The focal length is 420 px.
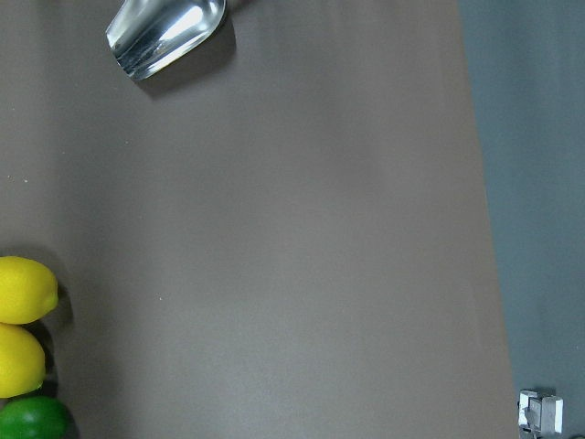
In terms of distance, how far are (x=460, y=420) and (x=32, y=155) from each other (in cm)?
56.9

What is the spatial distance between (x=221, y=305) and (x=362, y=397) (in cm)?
19.1

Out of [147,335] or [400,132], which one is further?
[400,132]

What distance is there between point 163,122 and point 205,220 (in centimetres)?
12.2

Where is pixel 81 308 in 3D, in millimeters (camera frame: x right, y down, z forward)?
(-233, 100, 465)

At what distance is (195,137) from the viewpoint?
0.483 m

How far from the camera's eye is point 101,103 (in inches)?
18.81

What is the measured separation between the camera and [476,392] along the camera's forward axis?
0.487 m

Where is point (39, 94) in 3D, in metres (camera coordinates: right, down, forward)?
(-0.286, -0.139, 0.474)

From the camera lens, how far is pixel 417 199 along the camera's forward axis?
49.5cm

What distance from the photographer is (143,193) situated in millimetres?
476

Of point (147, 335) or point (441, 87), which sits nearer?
point (147, 335)

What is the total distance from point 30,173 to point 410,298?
45.1 cm

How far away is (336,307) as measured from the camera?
48.2 centimetres

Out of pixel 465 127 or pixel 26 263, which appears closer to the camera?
pixel 26 263

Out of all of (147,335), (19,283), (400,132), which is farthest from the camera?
(400,132)

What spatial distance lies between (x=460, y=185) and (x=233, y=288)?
29.0 centimetres

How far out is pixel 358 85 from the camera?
0.498 m

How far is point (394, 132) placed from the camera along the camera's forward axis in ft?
1.633

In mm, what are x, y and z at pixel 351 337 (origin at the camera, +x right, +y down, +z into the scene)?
(66, 136, 482)

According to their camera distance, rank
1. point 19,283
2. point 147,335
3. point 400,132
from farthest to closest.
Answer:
1. point 400,132
2. point 147,335
3. point 19,283

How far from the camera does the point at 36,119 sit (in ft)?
1.550

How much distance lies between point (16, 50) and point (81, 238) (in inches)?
8.88
